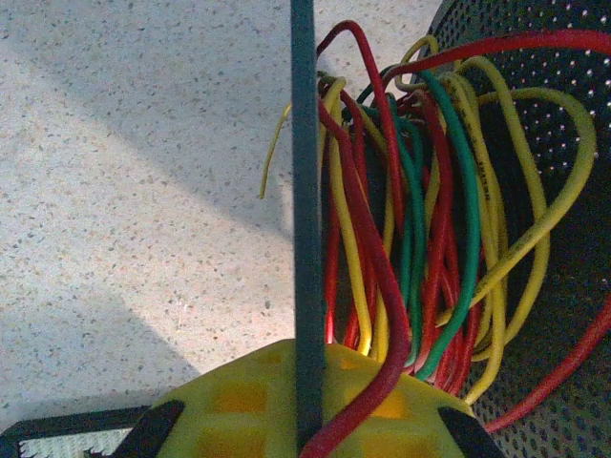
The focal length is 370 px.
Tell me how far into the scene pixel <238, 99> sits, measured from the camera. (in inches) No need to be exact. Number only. 10
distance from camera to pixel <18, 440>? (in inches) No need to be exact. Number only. 9
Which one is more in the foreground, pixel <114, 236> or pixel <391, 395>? pixel <391, 395>
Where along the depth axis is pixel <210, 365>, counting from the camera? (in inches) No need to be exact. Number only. 10
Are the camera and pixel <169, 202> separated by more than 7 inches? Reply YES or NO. YES
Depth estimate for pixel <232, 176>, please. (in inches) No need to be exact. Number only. 10
